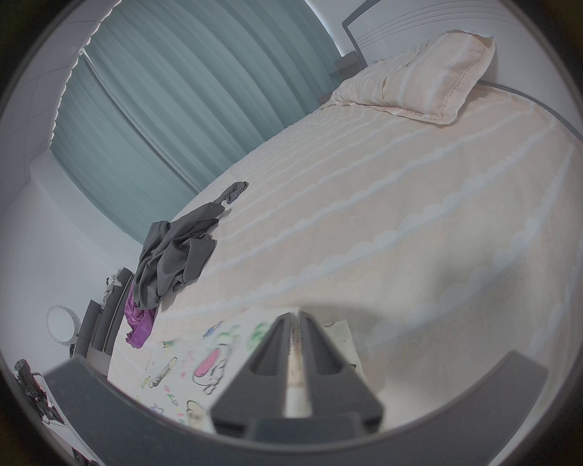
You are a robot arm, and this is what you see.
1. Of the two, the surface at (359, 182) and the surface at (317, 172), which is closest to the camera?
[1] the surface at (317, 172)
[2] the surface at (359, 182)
[2] the surface at (359, 182)
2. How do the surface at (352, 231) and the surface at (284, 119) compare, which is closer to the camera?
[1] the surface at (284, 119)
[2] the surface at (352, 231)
[2] the surface at (352, 231)
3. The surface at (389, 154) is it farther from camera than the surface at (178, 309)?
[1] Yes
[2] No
[2] No
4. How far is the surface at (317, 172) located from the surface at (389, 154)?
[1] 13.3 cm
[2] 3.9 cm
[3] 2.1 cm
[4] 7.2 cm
[1] 13.3 cm
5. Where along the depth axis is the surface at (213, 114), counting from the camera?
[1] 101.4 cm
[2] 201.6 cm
[1] 101.4 cm
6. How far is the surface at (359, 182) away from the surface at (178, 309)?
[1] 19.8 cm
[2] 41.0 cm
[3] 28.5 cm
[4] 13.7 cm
[2] 41.0 cm
